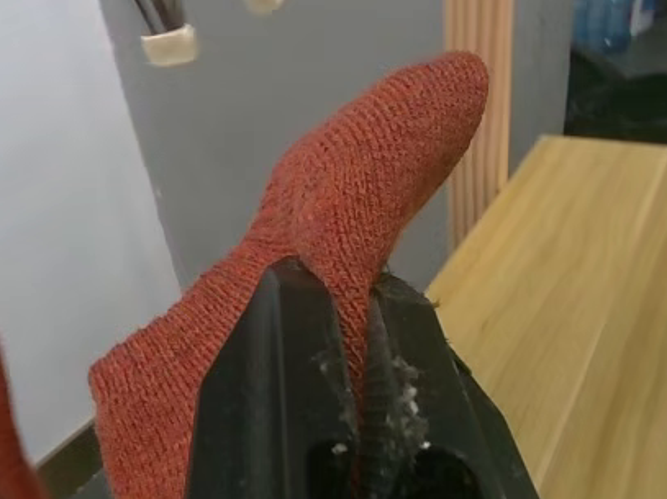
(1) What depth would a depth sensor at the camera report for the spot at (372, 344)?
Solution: Approx. 3.1 inches.
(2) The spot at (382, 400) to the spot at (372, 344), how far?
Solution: Approx. 0.4 inches.
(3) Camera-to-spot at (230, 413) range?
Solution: Approx. 2.6 inches.
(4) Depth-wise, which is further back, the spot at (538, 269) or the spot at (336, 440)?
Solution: The spot at (538, 269).
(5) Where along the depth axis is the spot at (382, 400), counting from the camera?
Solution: Approx. 2.8 inches.
